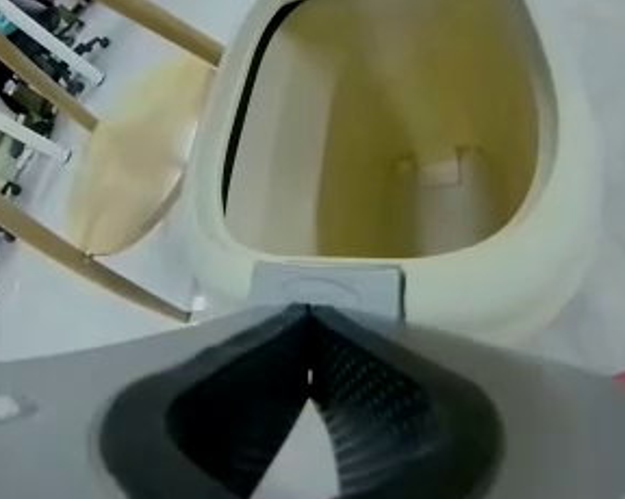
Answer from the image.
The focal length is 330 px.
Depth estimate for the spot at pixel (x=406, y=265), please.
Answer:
12.4 cm
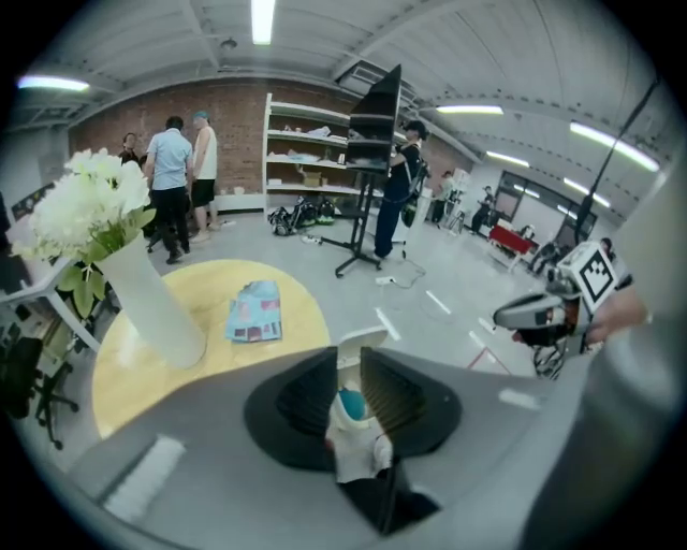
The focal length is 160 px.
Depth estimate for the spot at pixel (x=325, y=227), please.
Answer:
271.9 cm
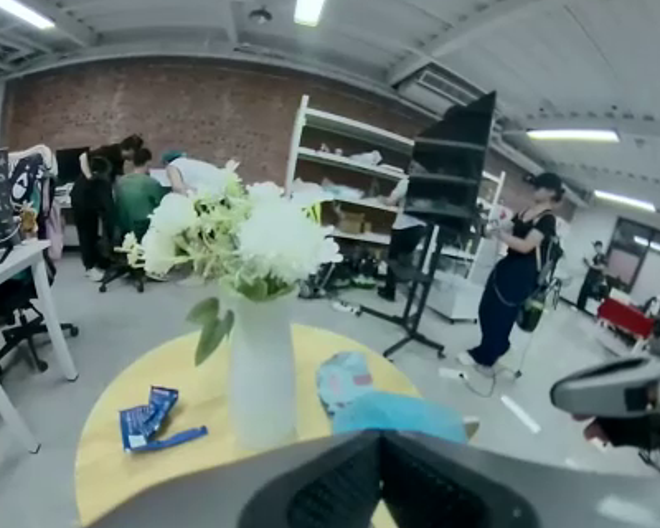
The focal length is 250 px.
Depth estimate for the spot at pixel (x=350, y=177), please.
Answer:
337.0 cm
